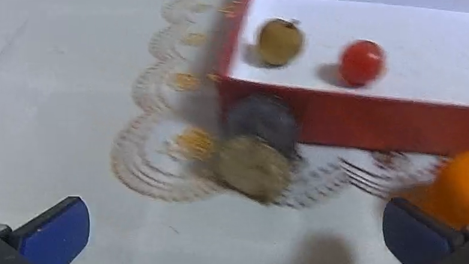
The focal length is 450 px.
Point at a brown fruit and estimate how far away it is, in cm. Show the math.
Position in the image: (280, 38)
Endpoints: (273, 65), (285, 20)
Size in pixels = sqrt((285 - 273)^2 + (65 - 20)^2) = 47 px
True size: about 2.7 cm
Distance from the camera = focal length * true size / size in pixels = 450 * 2.7 / 47 = 25.9 cm
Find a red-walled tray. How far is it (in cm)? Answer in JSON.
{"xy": [457, 36], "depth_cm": 30.4}
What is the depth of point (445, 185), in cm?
15.5
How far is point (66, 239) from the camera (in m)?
0.12
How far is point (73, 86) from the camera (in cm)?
25.4
